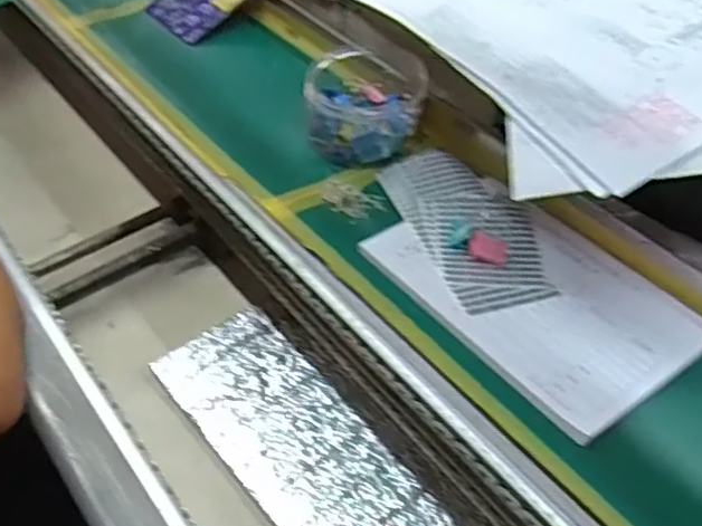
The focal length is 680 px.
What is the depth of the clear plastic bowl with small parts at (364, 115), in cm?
58.6
